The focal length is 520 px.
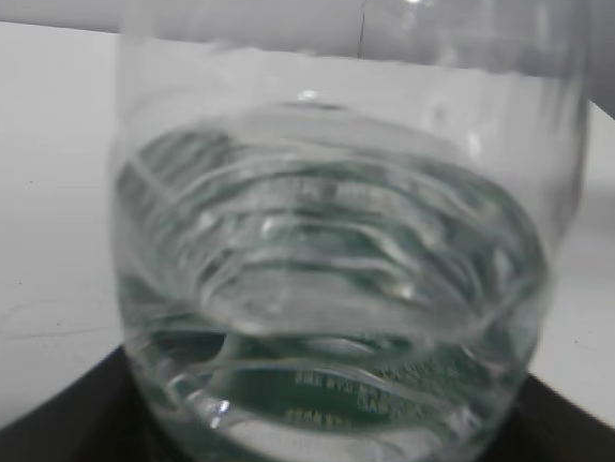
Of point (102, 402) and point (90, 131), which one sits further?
point (90, 131)

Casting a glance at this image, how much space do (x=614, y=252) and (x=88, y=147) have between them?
0.941 ft

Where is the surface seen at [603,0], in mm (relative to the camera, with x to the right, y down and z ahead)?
(264, -205, 468)

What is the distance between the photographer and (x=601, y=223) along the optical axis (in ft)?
0.971

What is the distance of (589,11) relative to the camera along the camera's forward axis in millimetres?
458

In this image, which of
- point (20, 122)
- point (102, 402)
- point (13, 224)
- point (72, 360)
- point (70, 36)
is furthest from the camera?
point (70, 36)

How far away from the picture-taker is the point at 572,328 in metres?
0.218

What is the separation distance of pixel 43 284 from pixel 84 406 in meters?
0.149

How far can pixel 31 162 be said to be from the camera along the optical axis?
0.274m

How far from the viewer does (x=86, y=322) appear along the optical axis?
19.1 centimetres

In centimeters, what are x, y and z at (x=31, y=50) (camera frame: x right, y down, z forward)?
(-21.7, -14.1, 40.8)

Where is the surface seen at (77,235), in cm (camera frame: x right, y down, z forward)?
(-10.0, 0.2, 23.0)

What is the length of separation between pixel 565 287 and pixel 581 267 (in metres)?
0.023

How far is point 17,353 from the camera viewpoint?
0.176 m

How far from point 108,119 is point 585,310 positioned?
0.930 feet

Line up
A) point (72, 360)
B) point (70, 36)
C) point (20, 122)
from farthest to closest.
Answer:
point (70, 36) > point (20, 122) > point (72, 360)

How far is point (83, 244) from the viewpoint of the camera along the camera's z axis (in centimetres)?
22.5

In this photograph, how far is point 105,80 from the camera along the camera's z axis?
1.250 feet

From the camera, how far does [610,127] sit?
43.0 cm

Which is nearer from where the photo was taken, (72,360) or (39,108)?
(72,360)

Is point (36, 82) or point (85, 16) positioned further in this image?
point (85, 16)

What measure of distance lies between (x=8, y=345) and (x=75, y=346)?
0.070 ft

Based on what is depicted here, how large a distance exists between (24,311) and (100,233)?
0.053 meters
